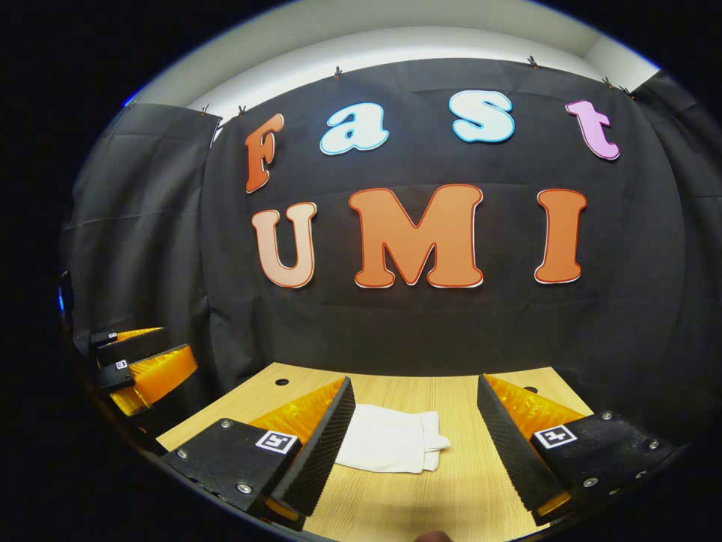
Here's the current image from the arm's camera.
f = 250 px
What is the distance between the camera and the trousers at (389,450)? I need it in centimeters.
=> 37.4cm
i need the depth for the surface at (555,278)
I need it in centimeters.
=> 51.2cm
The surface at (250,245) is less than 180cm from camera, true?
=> yes
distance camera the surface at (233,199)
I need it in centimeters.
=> 81.5cm
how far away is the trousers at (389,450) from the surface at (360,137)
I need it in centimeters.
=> 91.3cm
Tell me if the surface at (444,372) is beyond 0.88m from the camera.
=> no
